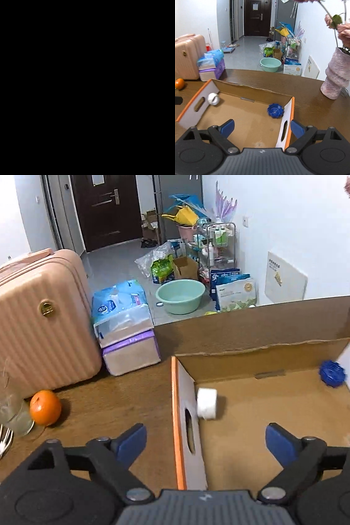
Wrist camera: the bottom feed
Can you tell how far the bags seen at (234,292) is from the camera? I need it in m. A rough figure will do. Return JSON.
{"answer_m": 1.63}
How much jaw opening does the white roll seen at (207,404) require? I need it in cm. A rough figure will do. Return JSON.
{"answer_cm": 3}
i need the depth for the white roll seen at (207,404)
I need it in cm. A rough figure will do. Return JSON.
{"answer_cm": 32}
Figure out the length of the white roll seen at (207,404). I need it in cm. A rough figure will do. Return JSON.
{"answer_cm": 5}
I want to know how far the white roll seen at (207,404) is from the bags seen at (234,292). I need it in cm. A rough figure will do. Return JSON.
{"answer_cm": 146}
